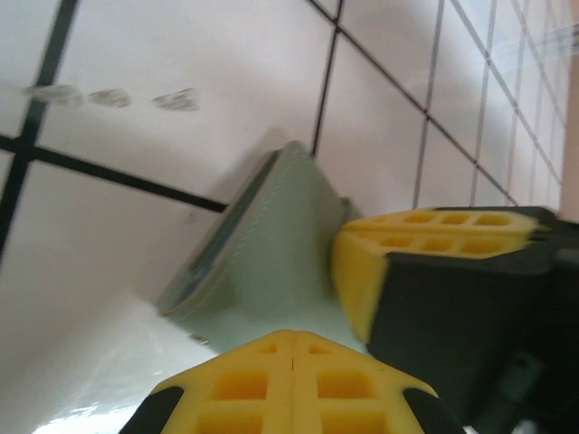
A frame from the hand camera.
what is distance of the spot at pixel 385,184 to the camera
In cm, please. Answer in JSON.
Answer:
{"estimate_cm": 20.2}
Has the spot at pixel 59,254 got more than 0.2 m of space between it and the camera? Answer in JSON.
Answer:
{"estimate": false}
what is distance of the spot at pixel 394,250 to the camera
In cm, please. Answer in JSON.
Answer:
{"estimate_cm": 10.6}
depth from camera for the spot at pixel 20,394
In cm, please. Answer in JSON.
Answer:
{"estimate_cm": 8.7}
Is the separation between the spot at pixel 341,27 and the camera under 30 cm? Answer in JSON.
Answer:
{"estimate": true}
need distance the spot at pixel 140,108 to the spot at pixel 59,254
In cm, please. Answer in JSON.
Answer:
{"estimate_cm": 4.7}
